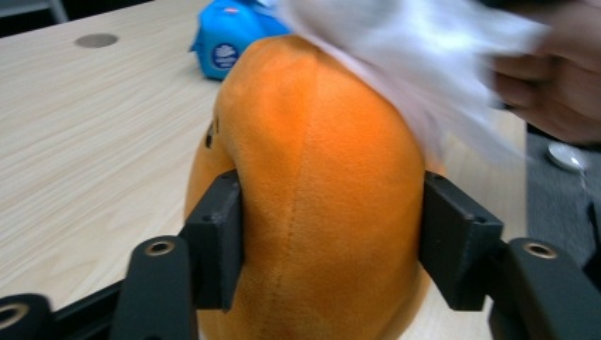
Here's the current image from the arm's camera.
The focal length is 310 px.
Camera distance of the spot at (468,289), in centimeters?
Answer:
That's 7.5cm.
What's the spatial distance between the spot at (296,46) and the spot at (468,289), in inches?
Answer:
Somewhere around 3.1in.
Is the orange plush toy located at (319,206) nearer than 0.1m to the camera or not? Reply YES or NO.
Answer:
YES
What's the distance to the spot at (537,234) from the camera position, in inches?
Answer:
Its depth is about 40.5in.
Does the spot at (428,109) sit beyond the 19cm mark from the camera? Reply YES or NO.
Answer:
NO
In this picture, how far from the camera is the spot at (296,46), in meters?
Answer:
0.089m from the camera.
